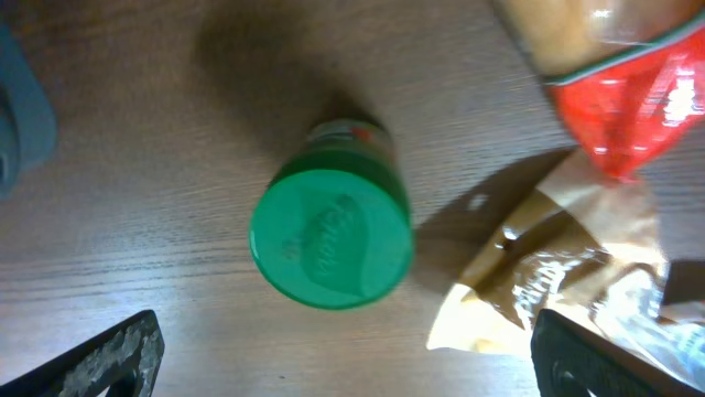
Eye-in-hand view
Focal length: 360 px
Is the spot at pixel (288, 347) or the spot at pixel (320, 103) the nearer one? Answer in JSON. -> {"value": "spot at pixel (320, 103)"}
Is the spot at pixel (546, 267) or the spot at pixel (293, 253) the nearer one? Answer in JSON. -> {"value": "spot at pixel (293, 253)"}
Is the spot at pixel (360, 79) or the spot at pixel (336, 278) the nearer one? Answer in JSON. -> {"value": "spot at pixel (336, 278)"}
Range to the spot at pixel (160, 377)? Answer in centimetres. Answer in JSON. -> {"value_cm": 8.6}
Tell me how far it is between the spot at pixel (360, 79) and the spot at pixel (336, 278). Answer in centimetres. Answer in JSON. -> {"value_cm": 10.8}
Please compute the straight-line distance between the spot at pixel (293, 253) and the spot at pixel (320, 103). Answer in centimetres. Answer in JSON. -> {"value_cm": 9.5}
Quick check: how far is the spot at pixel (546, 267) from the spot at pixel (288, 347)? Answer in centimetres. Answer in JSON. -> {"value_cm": 20.0}
